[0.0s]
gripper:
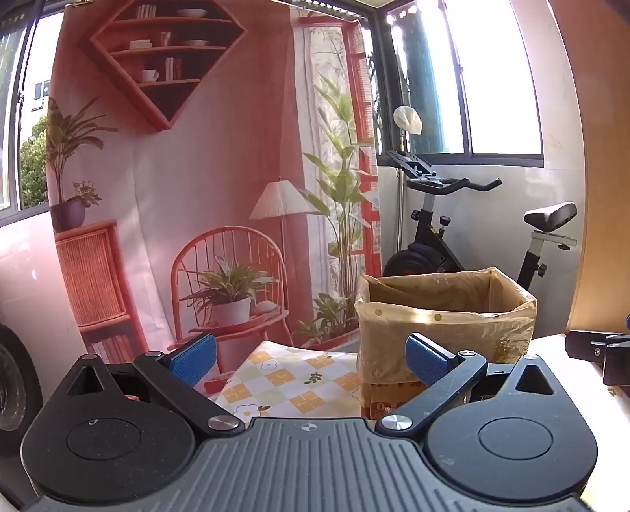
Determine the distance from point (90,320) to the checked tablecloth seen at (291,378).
24.5 inches
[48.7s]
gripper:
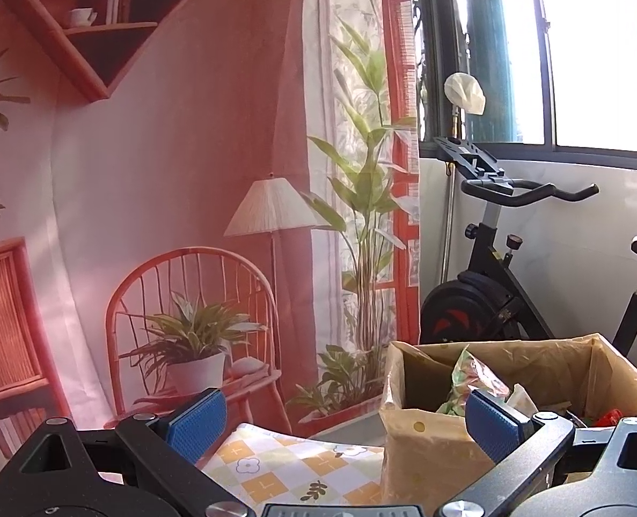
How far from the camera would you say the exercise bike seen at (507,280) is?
47.4 inches
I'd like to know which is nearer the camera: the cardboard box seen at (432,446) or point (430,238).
The cardboard box seen at (432,446)
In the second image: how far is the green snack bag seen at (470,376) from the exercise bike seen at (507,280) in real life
35.0 inches
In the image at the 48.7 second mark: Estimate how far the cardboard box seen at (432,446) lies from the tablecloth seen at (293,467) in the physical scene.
13.2 inches
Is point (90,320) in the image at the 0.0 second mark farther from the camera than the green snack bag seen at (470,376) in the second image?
Yes
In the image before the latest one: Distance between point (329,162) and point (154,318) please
32.5 inches
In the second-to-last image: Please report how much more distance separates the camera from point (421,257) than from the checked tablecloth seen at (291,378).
29.8 inches
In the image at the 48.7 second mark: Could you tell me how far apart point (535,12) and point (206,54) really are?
54.6 inches
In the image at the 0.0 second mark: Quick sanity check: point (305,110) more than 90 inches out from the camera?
No
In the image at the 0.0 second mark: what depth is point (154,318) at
32.1 inches
